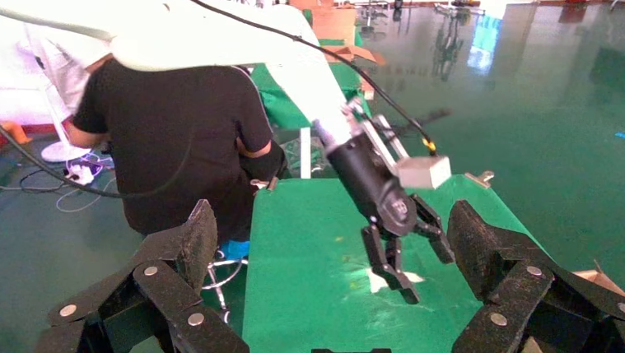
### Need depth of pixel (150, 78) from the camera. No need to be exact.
87 centimeters

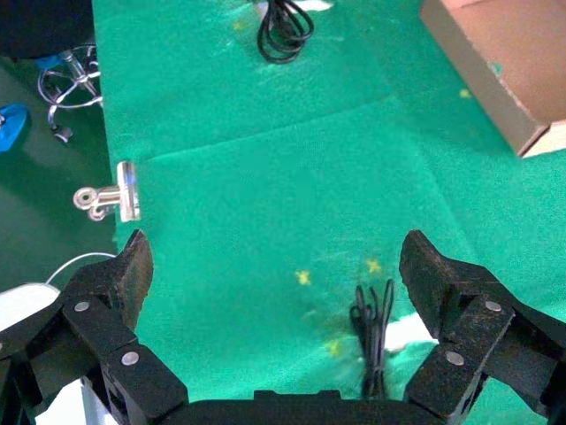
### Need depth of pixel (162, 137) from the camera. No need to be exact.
44 centimeters

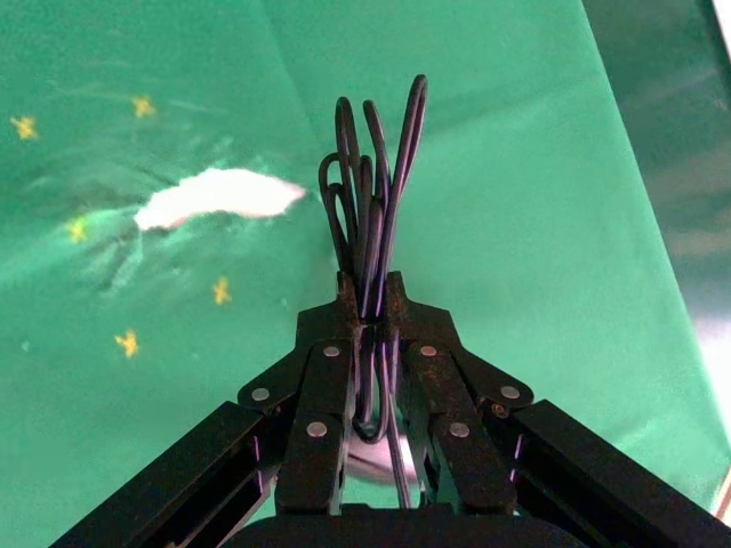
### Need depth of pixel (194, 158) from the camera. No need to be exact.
31 centimeters

